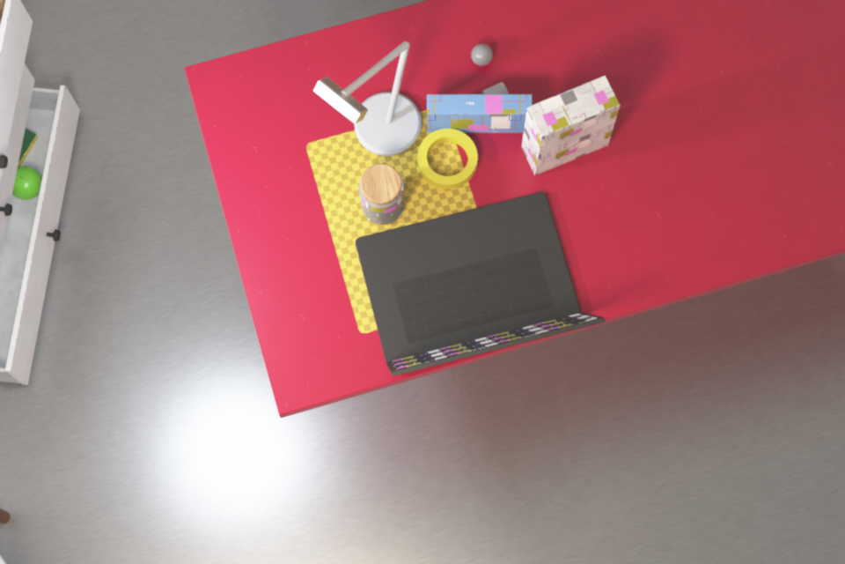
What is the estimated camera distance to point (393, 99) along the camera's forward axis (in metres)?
2.677

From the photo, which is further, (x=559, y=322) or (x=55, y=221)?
(x=55, y=221)

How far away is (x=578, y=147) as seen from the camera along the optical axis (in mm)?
2692

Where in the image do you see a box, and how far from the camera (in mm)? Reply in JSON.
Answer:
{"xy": [569, 125], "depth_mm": 2560}

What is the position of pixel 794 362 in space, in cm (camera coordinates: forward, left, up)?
(339.4, -83.8, -18.1)

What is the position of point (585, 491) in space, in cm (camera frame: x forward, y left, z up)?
(332.0, -36.0, -46.1)

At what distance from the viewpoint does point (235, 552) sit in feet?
10.801

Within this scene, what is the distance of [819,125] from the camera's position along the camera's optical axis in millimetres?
2759

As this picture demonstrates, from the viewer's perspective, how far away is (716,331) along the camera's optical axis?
3415 mm

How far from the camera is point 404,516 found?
3309 mm

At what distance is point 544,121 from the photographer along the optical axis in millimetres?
2562

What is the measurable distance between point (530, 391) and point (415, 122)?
2.848 feet

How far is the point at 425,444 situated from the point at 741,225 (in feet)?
3.199

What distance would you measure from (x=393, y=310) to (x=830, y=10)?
1.001m

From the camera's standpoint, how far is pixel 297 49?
2812 mm

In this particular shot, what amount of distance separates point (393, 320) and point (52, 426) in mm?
1089

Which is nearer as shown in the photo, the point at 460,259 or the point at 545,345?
the point at 460,259

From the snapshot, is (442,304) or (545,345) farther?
(545,345)
